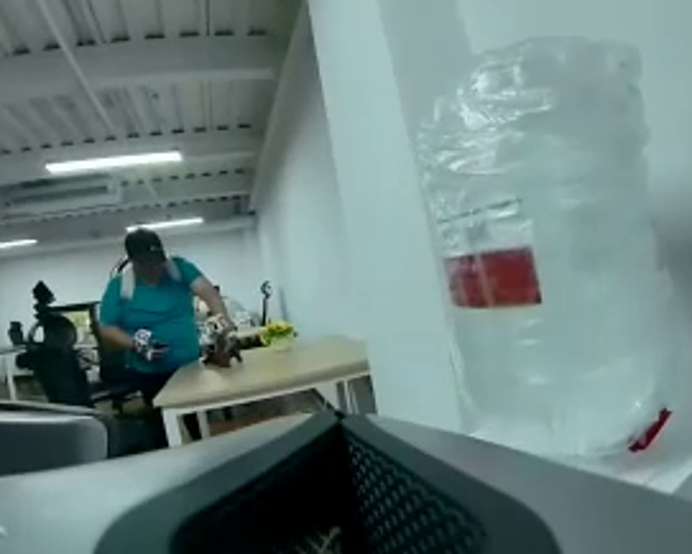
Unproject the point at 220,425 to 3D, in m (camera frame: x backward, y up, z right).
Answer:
(-3.223, -1.300, -1.080)

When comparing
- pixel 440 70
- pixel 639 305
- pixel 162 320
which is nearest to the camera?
pixel 639 305

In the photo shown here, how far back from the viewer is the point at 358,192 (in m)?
1.125

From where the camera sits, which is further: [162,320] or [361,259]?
[162,320]

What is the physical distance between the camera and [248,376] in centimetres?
167.6

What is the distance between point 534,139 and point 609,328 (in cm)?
19.0

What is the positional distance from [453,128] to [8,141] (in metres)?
4.445

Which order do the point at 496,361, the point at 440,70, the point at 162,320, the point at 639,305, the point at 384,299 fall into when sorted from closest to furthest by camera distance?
the point at 639,305
the point at 496,361
the point at 440,70
the point at 384,299
the point at 162,320

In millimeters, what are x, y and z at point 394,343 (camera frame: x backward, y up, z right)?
(-1077, -187, 135)

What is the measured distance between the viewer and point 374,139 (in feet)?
3.161

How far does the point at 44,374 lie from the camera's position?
1.546 m

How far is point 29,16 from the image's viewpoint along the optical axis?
167.6 cm

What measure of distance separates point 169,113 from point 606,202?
12.925ft

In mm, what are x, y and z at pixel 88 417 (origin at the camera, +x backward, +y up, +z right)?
(-152, -65, -114)

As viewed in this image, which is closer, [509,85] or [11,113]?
[509,85]

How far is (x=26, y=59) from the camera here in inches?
76.90

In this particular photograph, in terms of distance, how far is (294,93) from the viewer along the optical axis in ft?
8.250

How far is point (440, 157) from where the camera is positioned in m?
0.409

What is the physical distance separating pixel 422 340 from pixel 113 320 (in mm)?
1767

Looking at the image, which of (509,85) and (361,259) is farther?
(361,259)

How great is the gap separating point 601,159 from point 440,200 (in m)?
0.176

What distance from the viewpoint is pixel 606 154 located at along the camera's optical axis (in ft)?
0.991

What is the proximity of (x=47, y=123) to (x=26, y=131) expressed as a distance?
0.270 metres
